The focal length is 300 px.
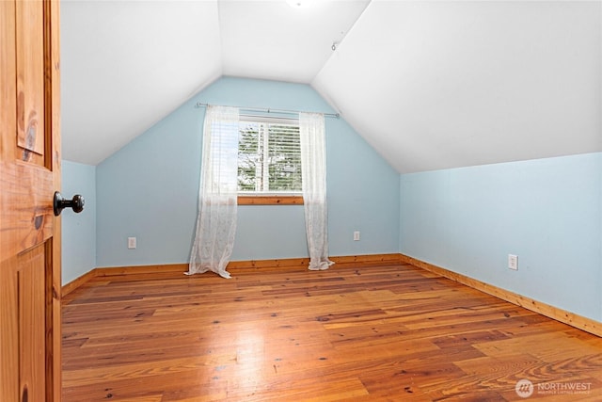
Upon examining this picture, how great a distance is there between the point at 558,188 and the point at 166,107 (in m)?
3.24

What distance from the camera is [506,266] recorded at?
7.98ft

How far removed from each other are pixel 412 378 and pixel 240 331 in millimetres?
1005

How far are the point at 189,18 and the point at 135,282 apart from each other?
229 centimetres

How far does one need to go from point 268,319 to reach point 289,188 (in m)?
1.73

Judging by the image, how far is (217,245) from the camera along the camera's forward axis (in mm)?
3172

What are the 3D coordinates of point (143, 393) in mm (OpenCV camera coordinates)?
(-671, 818, 1295)

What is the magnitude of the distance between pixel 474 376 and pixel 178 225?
2.78 meters

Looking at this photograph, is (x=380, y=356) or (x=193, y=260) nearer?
(x=380, y=356)

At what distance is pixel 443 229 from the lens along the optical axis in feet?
10.3

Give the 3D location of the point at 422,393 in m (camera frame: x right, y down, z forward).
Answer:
(0.52, 0.83, 1.31)

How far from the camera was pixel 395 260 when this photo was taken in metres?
3.76

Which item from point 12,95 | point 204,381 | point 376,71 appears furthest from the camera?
point 376,71

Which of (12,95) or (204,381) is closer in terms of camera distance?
(12,95)

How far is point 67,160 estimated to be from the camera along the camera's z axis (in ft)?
7.92

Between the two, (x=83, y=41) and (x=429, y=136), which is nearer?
(x=83, y=41)

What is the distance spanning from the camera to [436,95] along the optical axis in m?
2.33

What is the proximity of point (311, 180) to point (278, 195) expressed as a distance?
1.34 feet

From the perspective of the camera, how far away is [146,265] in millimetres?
3092

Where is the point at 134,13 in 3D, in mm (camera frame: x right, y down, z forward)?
(-910, -1020, 1656)

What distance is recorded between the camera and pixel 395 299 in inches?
95.9

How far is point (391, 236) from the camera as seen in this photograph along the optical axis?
378 cm

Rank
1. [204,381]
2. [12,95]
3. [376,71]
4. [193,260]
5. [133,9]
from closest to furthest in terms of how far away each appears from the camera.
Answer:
1. [12,95]
2. [204,381]
3. [133,9]
4. [376,71]
5. [193,260]
